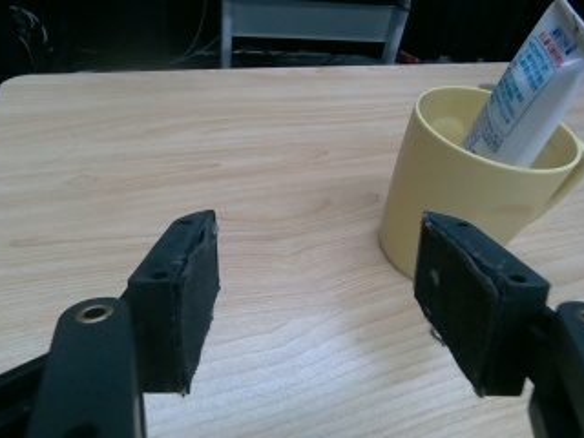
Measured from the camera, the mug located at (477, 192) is 20 centimeters away.
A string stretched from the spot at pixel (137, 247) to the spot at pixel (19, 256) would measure 7 centimeters.
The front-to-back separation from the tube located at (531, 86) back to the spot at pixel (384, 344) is 5 centimeters.
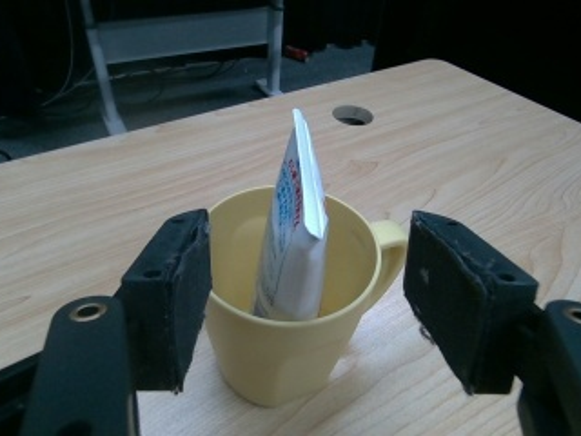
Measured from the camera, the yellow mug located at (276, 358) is 17 centimeters away.
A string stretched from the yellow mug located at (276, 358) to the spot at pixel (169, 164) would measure 26 centimeters.
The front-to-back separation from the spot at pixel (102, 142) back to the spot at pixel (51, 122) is 116 centimeters.
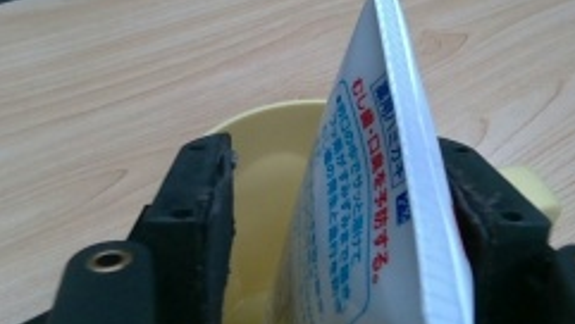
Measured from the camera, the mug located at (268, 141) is 15 centimeters away.
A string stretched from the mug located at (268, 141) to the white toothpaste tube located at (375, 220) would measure 10 centimeters.
